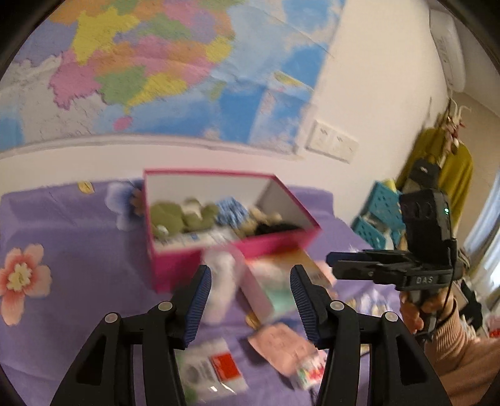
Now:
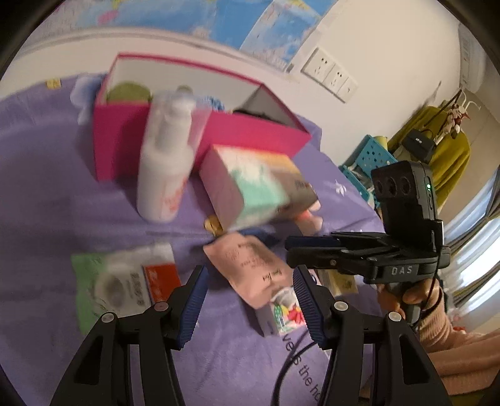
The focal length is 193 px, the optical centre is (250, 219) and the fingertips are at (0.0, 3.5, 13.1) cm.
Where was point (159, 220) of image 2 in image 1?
[213, 322]
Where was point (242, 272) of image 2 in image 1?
[276, 353]
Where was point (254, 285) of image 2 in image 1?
[285, 360]
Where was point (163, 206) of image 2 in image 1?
[214, 311]
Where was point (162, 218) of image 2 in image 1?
[216, 320]
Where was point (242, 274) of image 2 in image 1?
[276, 354]
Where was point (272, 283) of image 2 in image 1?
[297, 357]
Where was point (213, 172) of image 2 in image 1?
[247, 281]
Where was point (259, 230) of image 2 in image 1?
[286, 318]
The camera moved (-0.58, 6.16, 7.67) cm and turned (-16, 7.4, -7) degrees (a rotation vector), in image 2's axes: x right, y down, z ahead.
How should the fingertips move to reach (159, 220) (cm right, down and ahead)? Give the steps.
Match in image 1: (213, 322)
Lens distortion: too large to triangulate
Depth by eye ≈ 16.7 cm
Right of the camera ≈ -8.6 cm
Down from the camera ≈ 0.1 cm
From the fingertips = (right, down, depth) - fingertips = (-8.6, 0.1, 16.7) - (0.0, 3.5, 13.1) = (-8.6, -3.4, 3.6) cm
Is that point where the fingertips would close? no
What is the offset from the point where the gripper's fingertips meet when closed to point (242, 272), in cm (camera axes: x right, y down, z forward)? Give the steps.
Match in image 1: (276, 353)
Lens distortion: too large to triangulate
Depth by eye ≈ 15.3 cm
Right of the camera ≈ -0.7 cm
Down from the camera ≈ 4.4 cm
From the fingertips = (right, down, depth) - fingertips = (-0.7, 4.4, 15.3) - (0.0, 3.5, 13.1) = (-0.7, 0.9, 2.2) cm
Is that point where the fingertips would close? no
